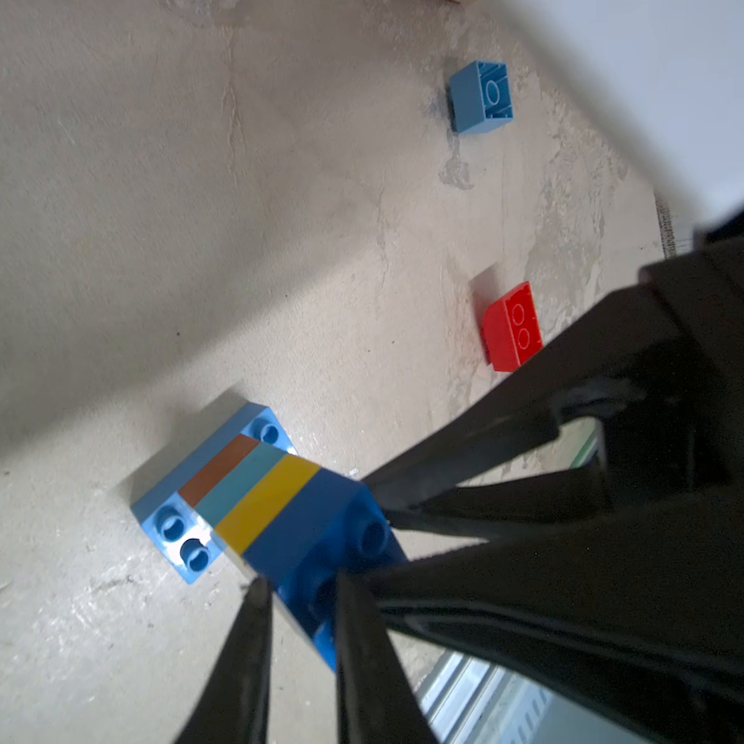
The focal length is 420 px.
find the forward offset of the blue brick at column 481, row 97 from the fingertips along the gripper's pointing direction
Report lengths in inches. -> 8.3 inches or so.
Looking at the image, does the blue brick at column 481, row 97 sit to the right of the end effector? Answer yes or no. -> Yes
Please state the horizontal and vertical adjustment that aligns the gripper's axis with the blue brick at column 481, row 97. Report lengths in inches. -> It's 3.8 inches to the right and 4.2 inches up.
